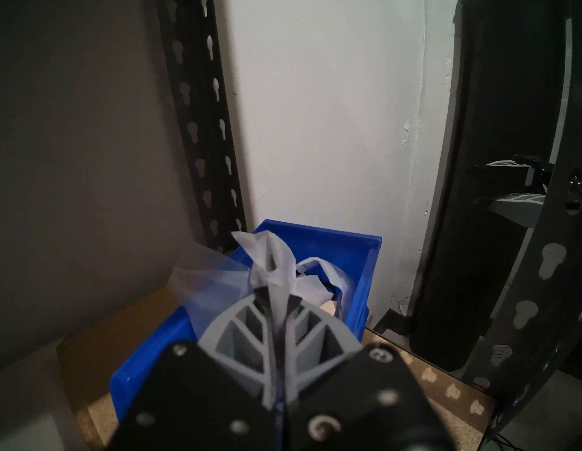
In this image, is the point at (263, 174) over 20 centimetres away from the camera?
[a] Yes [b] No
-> a
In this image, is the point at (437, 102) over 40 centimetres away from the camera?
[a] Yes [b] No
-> a
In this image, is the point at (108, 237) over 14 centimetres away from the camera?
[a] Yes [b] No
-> a
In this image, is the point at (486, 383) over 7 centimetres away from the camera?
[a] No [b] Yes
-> b
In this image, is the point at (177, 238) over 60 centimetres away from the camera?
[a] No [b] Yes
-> a
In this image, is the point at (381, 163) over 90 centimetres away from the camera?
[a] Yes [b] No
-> b
